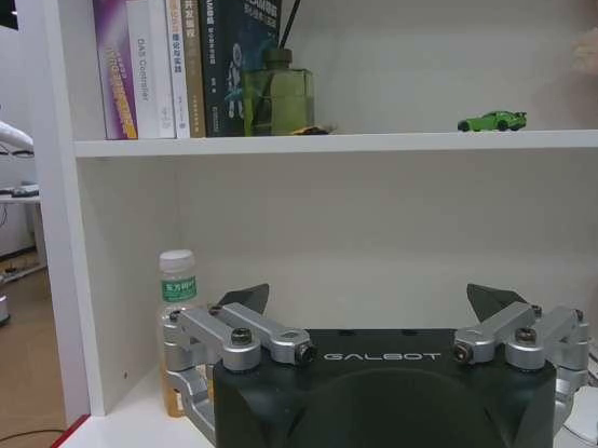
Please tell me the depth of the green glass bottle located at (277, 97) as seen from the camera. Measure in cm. 56.8
